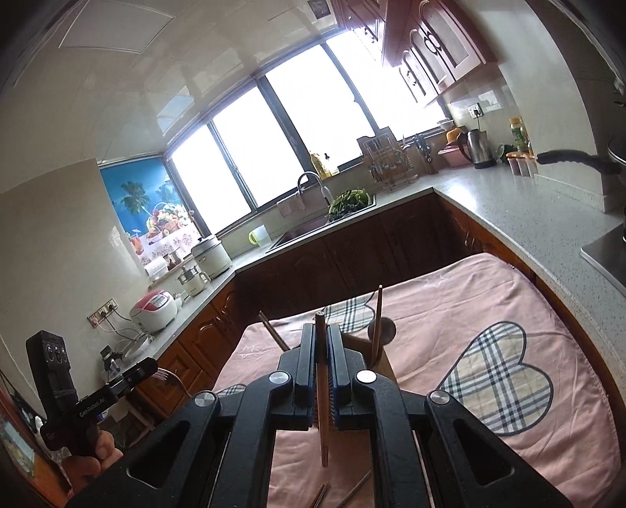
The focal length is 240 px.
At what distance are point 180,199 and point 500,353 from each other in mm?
2801

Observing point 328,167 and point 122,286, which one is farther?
point 328,167

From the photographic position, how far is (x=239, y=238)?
2232 mm

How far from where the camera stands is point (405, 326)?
1.563 feet

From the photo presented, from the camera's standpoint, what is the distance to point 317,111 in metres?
1.760

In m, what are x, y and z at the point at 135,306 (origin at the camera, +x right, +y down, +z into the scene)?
(-1.147, 0.244, 1.180)

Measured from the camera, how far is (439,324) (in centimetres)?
42.5

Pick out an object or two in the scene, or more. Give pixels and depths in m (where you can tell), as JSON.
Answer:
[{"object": "single wooden chopstick", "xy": [322, 391]}, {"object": "holder", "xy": [382, 360], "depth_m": 0.270}]

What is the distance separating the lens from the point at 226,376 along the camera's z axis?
1.963ft

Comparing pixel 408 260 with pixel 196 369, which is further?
pixel 408 260

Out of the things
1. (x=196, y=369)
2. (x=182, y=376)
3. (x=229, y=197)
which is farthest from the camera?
(x=229, y=197)

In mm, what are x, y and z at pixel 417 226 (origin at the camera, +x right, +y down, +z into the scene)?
(565, -237, 1277)

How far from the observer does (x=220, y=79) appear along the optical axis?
4.782 ft

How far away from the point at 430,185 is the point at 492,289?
95.2 centimetres

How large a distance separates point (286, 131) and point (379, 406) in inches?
87.34

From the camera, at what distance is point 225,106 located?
180.7cm

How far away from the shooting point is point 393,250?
54.39 inches

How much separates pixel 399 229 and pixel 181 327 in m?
1.338
